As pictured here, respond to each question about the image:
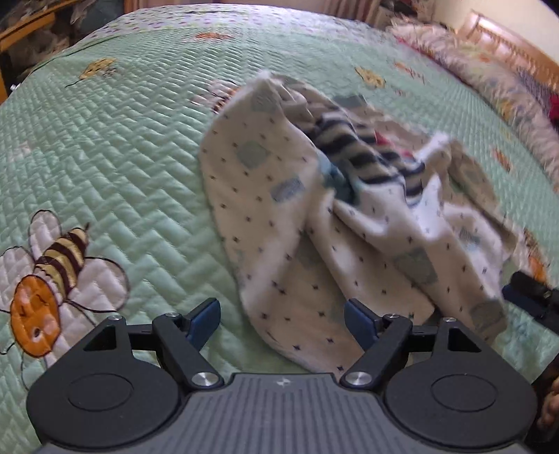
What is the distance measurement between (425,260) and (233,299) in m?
0.130

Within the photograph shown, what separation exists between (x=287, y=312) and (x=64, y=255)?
0.592ft

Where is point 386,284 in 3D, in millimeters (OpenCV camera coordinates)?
(69, 29, 162)

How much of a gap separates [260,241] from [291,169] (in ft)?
0.208

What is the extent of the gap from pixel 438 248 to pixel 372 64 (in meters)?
0.622

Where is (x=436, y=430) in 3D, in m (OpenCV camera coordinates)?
(0.033, 0.040, 0.037)

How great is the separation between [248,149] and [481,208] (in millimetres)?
297

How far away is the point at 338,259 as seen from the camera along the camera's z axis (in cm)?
16.5

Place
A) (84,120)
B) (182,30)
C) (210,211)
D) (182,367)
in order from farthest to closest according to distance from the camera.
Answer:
(182,30) > (84,120) > (210,211) > (182,367)

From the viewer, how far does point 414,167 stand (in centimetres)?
23.6

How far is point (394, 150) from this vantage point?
239mm

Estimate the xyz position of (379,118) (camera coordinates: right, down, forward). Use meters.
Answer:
(0.132, -0.169, 0.312)

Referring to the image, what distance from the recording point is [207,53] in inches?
15.83

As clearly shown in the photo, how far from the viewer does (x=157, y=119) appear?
10.26 inches

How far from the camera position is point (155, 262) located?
0.556 ft

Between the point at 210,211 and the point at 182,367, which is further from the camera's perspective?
the point at 210,211

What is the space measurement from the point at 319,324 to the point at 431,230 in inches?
4.00

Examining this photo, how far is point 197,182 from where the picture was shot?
0.708ft

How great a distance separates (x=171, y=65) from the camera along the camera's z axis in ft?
1.170

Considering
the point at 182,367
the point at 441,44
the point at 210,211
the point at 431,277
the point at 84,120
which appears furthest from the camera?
the point at 441,44

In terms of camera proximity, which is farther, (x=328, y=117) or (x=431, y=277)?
(x=328, y=117)

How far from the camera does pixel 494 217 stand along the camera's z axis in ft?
0.848

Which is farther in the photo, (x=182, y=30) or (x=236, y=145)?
(x=182, y=30)
